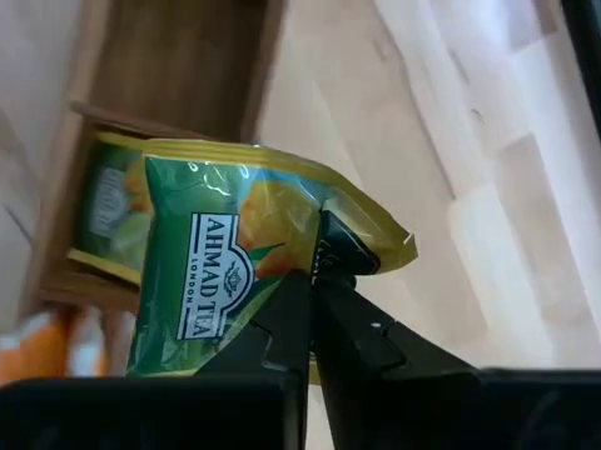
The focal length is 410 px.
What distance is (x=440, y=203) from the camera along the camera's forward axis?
0.271 m

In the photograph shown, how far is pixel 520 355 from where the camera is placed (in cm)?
30.9

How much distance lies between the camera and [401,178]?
259mm

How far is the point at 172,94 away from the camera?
202mm

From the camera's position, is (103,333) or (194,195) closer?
(194,195)

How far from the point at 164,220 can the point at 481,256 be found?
0.817ft

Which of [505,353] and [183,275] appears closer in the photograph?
[183,275]

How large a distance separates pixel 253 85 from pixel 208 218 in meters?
0.100

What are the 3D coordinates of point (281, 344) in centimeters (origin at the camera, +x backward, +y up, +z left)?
(-6.6, -1.9, 0.3)

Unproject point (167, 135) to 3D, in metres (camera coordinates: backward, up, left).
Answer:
(-0.172, 0.038, 0.057)

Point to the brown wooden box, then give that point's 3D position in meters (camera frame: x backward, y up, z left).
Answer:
(174, 75), at (-0.202, 0.076, 0.064)

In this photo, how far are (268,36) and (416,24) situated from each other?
0.120 m

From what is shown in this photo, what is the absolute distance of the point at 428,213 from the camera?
0.269 meters

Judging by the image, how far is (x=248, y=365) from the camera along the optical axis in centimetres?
6.0

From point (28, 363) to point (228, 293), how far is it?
4.31 inches

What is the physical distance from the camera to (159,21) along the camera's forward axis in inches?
7.79

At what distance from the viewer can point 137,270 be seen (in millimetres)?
179

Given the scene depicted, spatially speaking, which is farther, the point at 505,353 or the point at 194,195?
the point at 505,353
